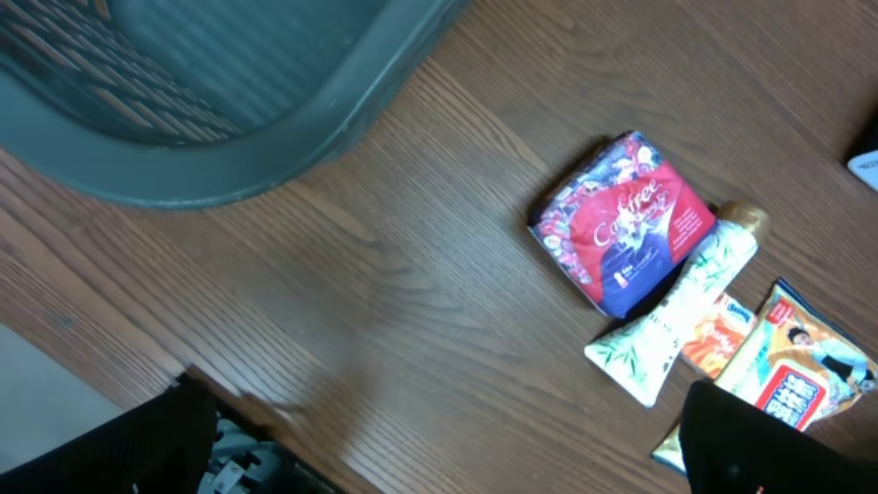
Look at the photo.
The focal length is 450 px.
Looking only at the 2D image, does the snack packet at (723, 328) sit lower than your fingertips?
No.
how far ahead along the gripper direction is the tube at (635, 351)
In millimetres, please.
251 millimetres more.
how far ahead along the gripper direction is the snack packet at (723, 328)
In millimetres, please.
279 millimetres more.
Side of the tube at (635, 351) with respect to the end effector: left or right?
My answer: right.
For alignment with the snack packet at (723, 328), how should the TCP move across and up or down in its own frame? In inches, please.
It's 10.7 inches to the right and 7.3 inches down.
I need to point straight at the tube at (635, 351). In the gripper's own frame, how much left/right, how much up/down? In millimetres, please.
The sideways and vertical offset from the gripper's axis to the tube at (635, 351) is 177 millimetres to the right and 190 millimetres down.
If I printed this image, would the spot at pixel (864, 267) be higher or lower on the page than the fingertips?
The spot at pixel (864, 267) is higher in the image.
